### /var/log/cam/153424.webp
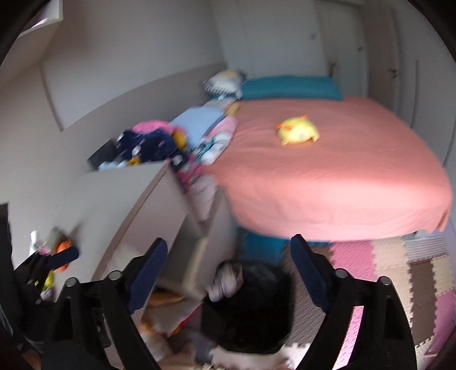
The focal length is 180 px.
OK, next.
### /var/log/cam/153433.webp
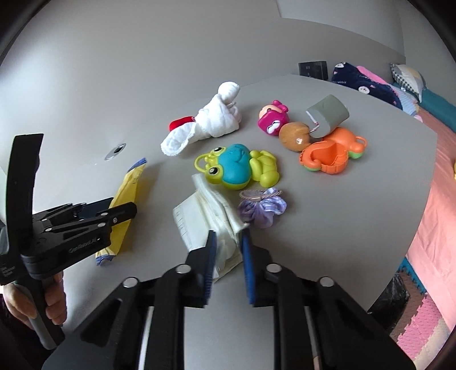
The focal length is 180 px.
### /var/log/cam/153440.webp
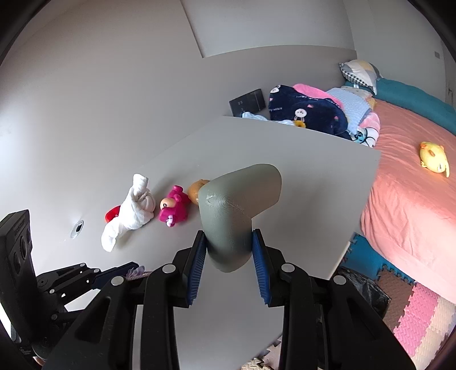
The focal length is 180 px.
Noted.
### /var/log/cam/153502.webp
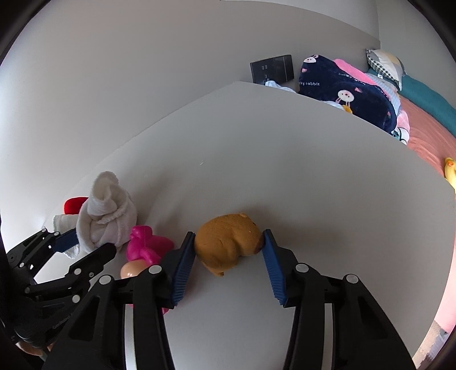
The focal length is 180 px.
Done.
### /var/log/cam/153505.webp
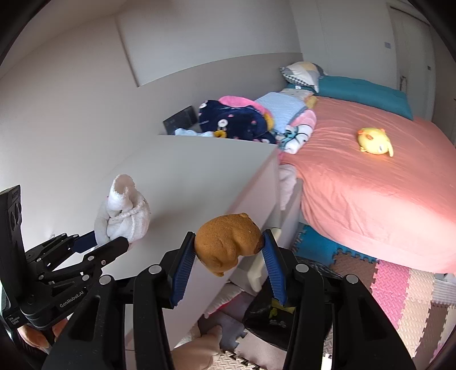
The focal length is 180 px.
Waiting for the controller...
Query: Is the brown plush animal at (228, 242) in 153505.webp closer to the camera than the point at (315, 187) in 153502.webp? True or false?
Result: True.
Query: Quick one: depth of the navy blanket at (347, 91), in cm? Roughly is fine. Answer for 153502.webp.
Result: Approx. 30 centimeters.
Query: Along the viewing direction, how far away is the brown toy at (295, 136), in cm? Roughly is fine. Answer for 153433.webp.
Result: Approx. 17 centimeters.
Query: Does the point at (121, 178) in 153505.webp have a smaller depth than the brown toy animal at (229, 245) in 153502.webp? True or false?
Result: False.
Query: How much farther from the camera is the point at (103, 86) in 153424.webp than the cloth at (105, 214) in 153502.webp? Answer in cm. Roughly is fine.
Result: 45 centimeters.
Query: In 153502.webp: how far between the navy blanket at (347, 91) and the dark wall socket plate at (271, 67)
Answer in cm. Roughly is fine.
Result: Approx. 21 centimeters.
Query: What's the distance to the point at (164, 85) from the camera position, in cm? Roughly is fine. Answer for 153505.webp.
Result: Approx. 58 centimeters.
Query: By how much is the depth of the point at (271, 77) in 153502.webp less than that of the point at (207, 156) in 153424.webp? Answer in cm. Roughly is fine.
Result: 43 centimeters.
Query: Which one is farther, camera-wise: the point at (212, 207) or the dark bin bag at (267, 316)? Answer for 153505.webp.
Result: The dark bin bag at (267, 316).
